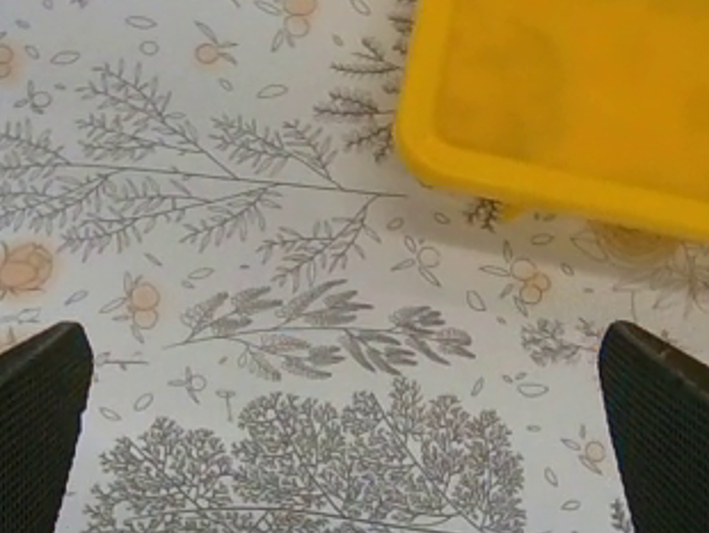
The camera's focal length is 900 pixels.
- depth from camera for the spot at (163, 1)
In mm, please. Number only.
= 348
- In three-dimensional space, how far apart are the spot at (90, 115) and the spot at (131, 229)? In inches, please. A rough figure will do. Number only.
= 2
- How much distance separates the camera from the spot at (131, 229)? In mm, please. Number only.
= 332
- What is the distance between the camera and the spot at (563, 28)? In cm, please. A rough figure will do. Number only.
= 36
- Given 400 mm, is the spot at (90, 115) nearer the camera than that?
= Yes.
